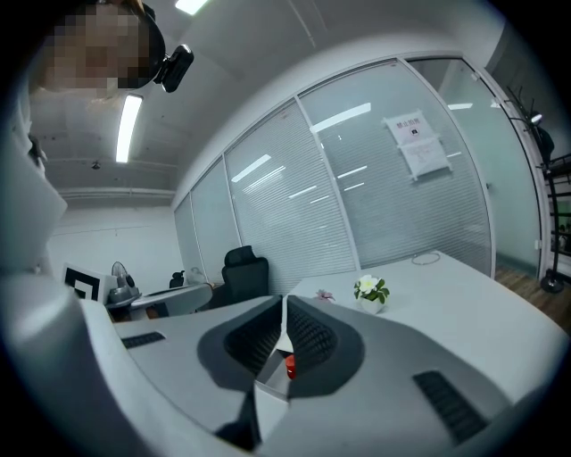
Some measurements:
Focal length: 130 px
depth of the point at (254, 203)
129.7 cm
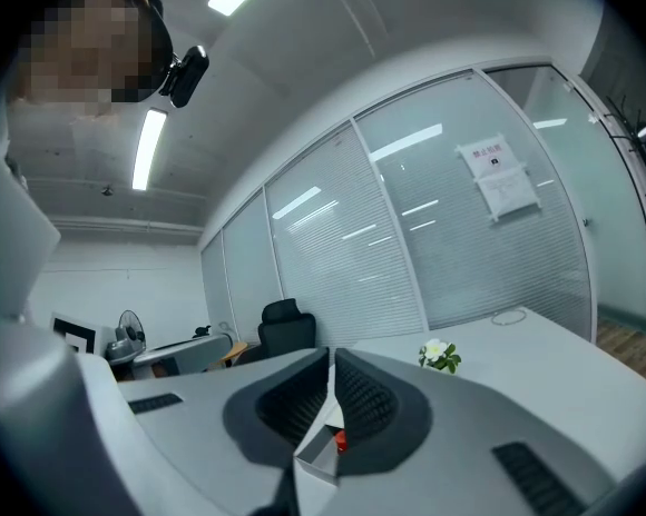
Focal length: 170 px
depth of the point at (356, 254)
108.7 cm
